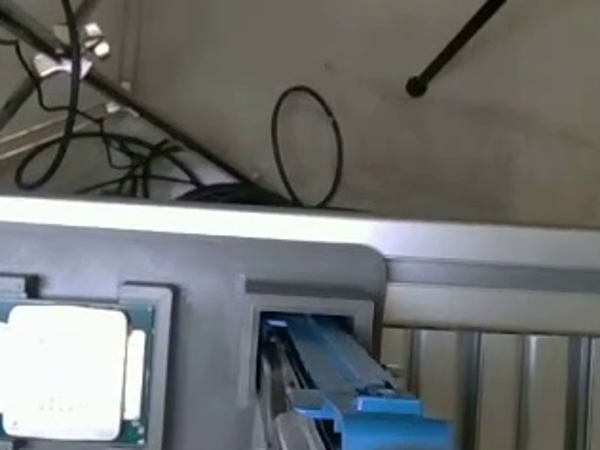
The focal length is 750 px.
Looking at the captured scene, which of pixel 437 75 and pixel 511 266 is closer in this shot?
pixel 511 266

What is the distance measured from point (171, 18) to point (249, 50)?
124mm

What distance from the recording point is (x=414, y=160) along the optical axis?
1108mm

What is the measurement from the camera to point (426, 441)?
10.6 cm

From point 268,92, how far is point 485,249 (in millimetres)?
862

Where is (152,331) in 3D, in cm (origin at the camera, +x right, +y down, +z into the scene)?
(-4.8, 3.5, 24.6)

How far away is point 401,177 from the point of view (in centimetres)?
110.7

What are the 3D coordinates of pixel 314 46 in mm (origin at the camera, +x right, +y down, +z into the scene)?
(21, -266, 1100)

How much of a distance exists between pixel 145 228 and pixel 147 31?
89.5 centimetres

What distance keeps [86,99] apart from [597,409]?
2.854 feet

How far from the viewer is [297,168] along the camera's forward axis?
109.6cm

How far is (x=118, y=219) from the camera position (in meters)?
0.26

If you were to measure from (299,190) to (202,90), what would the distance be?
205 mm

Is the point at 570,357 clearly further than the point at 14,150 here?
No

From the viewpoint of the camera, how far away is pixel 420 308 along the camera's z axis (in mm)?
264

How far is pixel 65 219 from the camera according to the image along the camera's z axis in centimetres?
25.6

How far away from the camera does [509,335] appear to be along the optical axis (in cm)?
26.7

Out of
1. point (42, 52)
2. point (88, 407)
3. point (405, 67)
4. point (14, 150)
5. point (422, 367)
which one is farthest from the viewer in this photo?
point (405, 67)

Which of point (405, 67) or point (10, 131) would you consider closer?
point (10, 131)

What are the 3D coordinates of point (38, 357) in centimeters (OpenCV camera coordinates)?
(-8.3, 4.2, 23.9)

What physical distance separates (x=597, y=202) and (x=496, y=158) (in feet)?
0.54

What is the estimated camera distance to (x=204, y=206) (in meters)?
0.26

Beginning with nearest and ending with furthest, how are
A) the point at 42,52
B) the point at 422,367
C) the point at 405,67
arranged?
the point at 422,367 < the point at 42,52 < the point at 405,67
